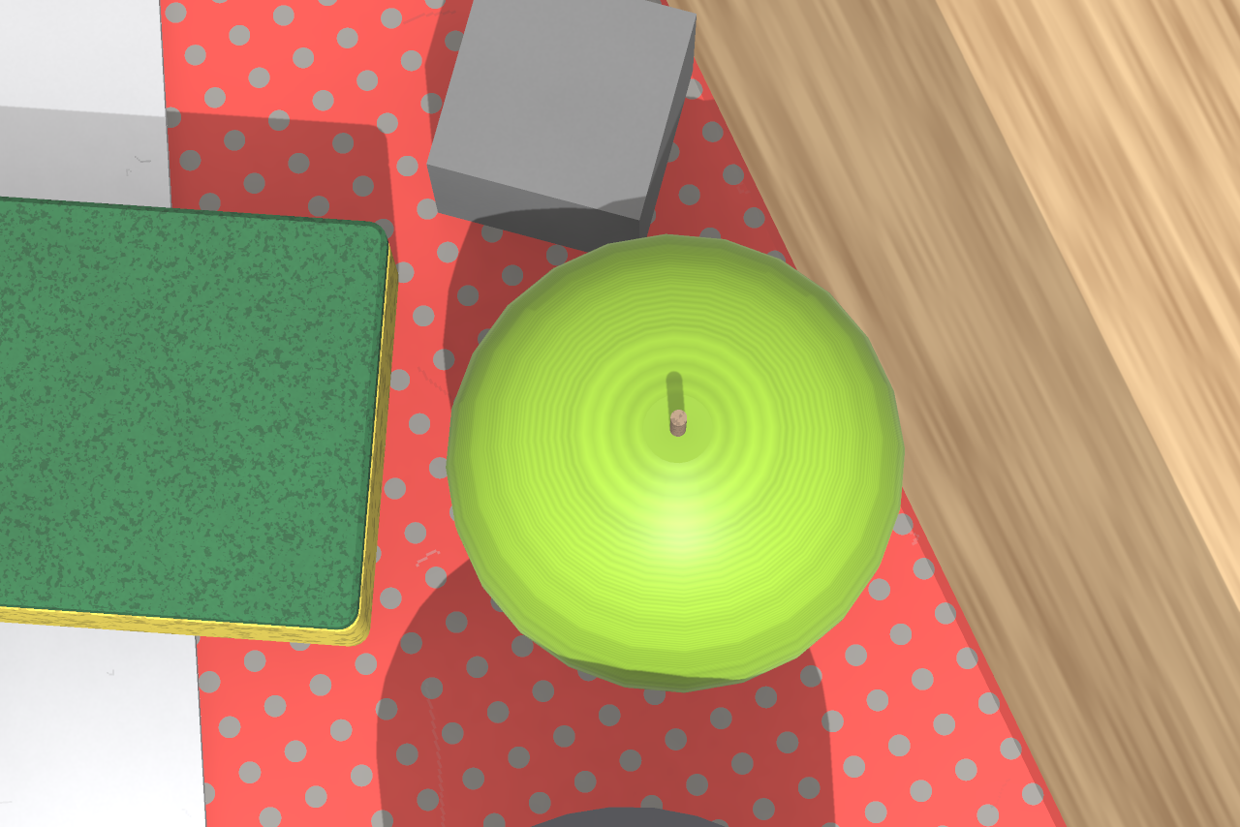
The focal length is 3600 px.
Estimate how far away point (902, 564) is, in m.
0.620
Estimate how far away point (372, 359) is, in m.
0.590
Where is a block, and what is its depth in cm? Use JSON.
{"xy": [563, 117], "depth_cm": 59.6}
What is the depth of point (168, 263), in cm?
59.3
